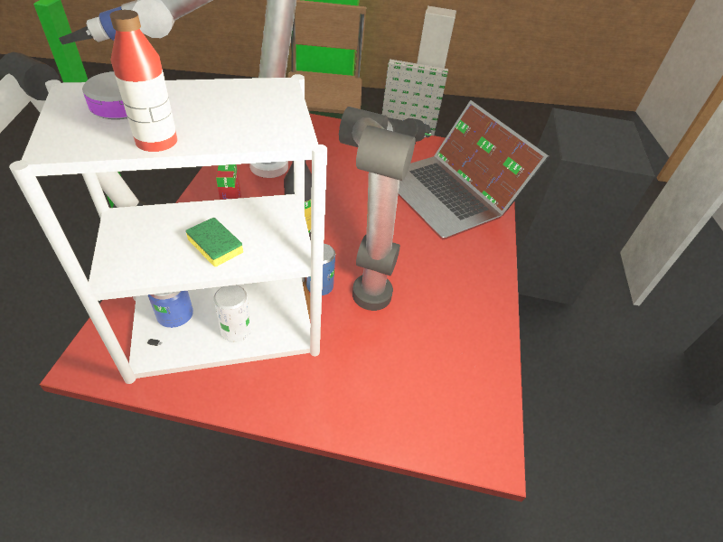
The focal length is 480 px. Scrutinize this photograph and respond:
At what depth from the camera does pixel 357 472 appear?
175.4 cm

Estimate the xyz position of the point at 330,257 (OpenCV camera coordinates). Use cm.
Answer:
(-7.1, -3.0, 109.7)

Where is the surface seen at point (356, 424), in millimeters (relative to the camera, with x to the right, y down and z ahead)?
(-10, 306, 959)

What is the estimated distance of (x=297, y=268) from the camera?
0.866 m

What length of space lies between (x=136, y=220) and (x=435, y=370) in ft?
2.250

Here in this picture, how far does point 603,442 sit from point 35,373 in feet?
7.474

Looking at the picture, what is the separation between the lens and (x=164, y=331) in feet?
3.443

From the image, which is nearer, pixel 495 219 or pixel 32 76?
pixel 32 76

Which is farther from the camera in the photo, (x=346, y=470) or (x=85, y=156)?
(x=346, y=470)

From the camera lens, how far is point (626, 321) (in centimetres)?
236.2

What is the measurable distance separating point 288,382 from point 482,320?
0.487 meters

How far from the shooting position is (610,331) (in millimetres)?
2310

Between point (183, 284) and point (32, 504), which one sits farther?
point (32, 504)

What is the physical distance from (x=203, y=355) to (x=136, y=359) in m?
0.136

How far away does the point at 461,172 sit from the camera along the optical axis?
153.9 cm

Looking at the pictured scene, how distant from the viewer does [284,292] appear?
115.2cm

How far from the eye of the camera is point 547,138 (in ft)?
6.989
